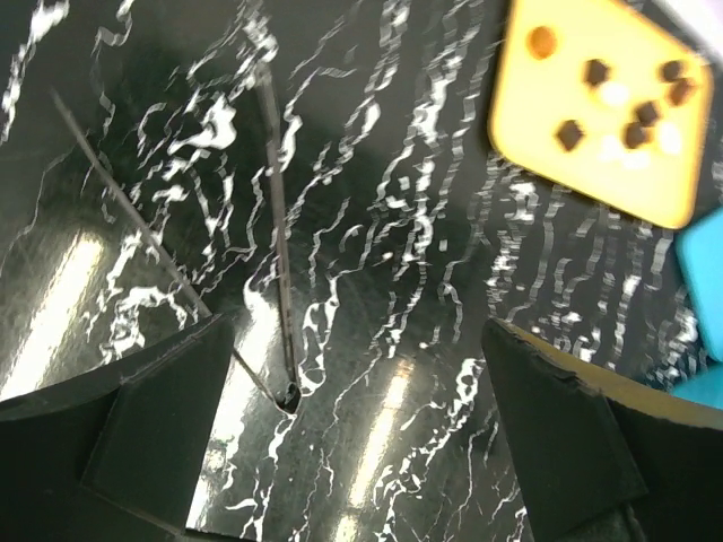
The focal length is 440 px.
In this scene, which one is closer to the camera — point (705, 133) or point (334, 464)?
point (334, 464)

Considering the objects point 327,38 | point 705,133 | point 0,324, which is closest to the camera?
point 0,324

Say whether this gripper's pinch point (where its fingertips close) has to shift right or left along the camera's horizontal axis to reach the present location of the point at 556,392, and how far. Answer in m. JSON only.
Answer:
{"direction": "right", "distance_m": 0.045}

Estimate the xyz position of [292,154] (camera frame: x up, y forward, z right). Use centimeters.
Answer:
(9.9, 36.0, -5.8)

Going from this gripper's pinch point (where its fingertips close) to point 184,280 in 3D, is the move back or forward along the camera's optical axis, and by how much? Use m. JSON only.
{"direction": "forward", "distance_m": 0.179}

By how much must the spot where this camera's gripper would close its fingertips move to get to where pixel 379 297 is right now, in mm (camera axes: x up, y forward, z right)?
(-1, 242, 16)

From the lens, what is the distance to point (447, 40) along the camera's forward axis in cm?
41.9

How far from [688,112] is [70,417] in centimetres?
70.6

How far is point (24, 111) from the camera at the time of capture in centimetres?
28.9

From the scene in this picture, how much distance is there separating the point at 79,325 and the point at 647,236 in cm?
59.6

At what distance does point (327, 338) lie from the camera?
1.220 feet

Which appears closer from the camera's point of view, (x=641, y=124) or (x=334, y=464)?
(x=334, y=464)

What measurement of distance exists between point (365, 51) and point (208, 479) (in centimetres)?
37.7

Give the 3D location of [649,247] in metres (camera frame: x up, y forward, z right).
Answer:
(0.033, 0.533, 0.349)

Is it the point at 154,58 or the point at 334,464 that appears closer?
the point at 154,58

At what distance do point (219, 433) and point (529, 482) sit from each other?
282mm

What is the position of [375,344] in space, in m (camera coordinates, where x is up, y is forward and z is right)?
(-0.062, 0.390, 0.011)

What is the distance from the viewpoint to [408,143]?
0.402 m

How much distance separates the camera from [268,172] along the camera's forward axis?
0.352 meters

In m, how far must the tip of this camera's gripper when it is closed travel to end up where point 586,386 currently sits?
0.076

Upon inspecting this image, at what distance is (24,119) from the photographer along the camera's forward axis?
11.39 inches

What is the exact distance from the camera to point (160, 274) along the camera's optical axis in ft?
1.057

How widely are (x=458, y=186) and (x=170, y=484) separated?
37.3 cm

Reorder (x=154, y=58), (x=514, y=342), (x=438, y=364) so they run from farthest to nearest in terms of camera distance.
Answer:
(x=438, y=364) → (x=154, y=58) → (x=514, y=342)

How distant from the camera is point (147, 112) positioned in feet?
1.043

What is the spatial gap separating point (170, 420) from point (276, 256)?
10.16 inches

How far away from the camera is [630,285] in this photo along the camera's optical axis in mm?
520
